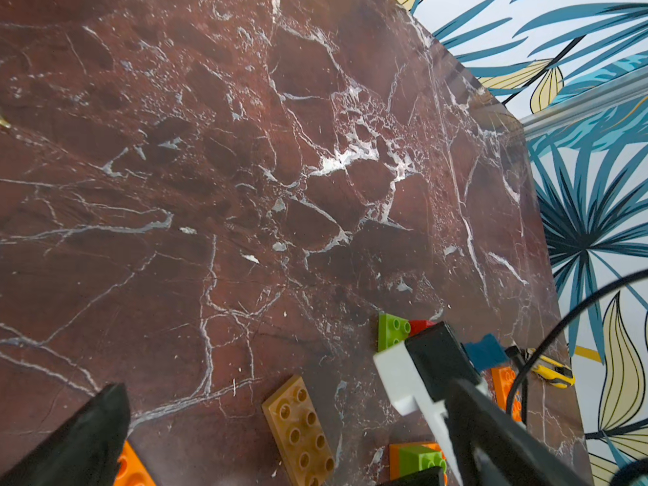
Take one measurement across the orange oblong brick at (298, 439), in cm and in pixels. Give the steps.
Actual size ≈ 3.4 cm
Endpoints: (278, 448), (323, 430)
Size in pixels = √((323 − 278)² + (448 − 430)²) = 48 px
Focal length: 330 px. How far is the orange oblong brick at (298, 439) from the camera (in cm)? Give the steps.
Distance from the camera = focal length × actual size ÷ size in pixels = 330 × 3.4 ÷ 48 = 23.4 cm
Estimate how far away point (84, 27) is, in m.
0.209
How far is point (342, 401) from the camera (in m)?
0.259
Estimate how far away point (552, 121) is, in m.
0.712
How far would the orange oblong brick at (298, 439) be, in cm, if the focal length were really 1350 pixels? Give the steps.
Distance from the camera = focal length × actual size ÷ size in pixels = 1350 × 3.4 ÷ 48 = 95.6 cm
